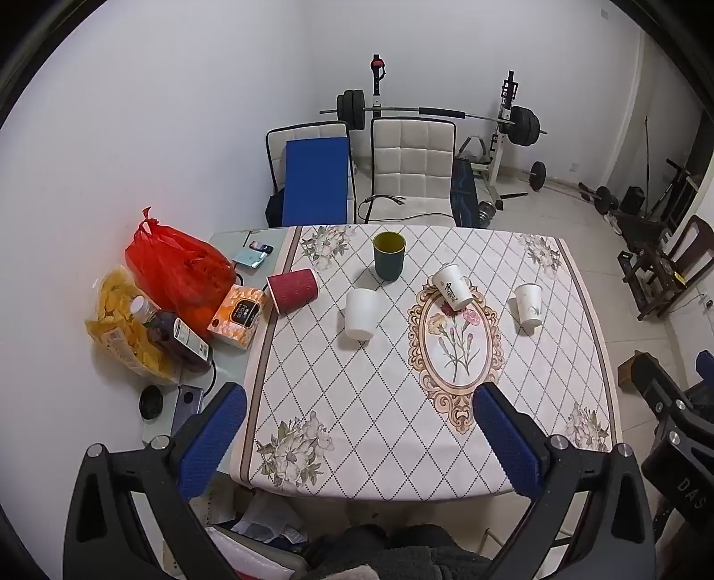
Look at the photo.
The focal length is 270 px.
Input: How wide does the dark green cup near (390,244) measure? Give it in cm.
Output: 7
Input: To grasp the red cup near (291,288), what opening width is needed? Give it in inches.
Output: 4
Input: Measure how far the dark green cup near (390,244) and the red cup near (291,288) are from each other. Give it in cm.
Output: 25
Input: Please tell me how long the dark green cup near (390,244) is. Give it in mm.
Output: 119
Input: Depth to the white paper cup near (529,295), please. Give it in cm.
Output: 54
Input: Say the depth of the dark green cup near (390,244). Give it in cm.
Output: 63
